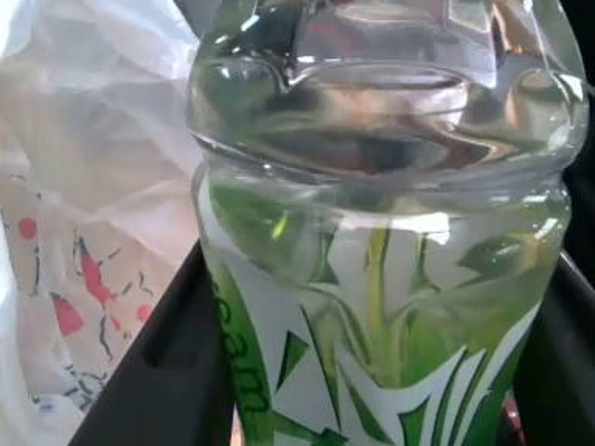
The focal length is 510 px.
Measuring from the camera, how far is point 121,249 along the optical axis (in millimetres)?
412

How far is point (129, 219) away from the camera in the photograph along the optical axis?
0.392 metres

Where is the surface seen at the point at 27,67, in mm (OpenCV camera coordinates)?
(-141, -81, 276)

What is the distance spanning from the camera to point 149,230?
398 millimetres

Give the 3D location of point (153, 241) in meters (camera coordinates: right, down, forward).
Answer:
(-0.111, 0.015, 0.404)

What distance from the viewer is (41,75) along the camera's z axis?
11.14 inches

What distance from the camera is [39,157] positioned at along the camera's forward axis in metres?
0.330

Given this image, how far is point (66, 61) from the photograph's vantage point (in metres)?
0.280

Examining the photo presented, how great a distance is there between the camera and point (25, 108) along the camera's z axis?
0.974 feet

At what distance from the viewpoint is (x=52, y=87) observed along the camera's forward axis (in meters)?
0.291

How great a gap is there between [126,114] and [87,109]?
2.1 centimetres

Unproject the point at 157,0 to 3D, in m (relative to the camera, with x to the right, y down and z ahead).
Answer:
(-0.077, -0.123, 0.289)

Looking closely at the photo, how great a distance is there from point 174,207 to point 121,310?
0.293ft

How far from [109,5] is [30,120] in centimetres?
8.6

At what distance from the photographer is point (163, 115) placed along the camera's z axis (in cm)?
32.0
